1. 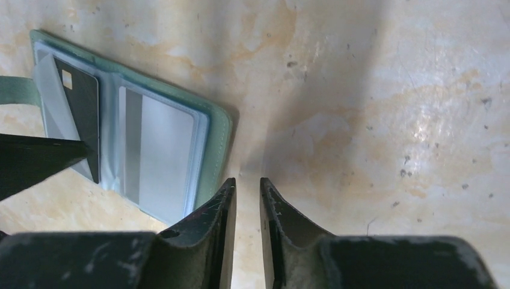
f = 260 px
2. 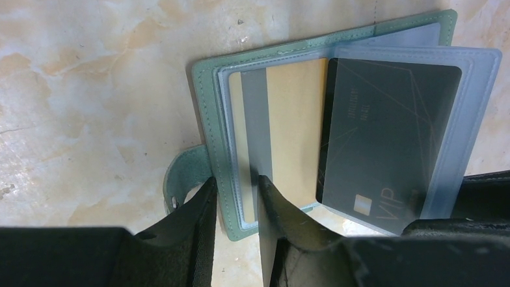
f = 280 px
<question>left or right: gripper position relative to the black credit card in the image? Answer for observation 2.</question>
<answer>left</answer>
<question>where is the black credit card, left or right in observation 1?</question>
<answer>left</answer>
